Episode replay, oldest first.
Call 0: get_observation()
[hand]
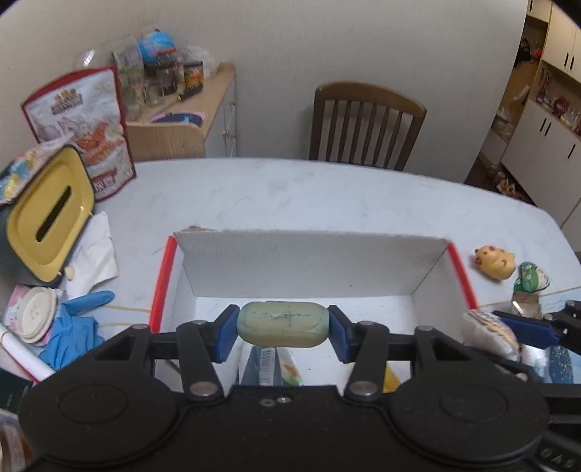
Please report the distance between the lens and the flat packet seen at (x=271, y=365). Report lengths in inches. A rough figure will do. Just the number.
8

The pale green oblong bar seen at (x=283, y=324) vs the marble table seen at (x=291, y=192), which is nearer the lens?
pale green oblong bar

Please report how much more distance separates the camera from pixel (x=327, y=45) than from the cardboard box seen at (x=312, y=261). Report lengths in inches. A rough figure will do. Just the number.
20

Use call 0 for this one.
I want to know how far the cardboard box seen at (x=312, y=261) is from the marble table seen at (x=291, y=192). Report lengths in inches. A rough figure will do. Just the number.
8

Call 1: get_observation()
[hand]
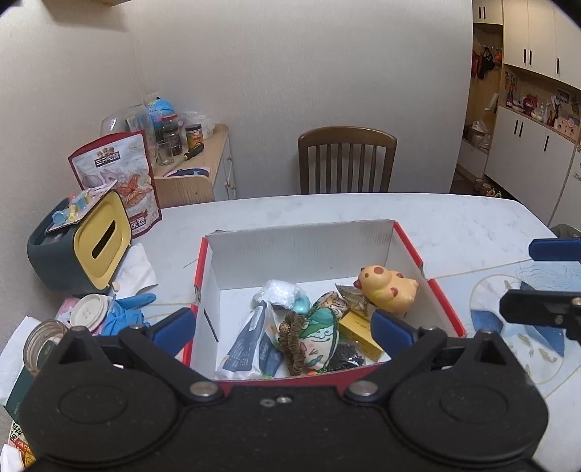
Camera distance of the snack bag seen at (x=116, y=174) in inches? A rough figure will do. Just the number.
17

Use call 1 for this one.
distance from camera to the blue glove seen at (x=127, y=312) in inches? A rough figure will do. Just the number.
13

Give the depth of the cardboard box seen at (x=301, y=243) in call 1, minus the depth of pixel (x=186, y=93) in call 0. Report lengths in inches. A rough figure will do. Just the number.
-9

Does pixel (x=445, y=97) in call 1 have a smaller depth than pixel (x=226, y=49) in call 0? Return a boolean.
False

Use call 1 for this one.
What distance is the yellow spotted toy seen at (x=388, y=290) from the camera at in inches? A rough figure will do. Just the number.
11

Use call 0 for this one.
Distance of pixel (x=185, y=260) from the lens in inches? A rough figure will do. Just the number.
9

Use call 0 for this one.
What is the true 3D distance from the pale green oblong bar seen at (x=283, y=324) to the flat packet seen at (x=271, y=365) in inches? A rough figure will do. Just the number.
4

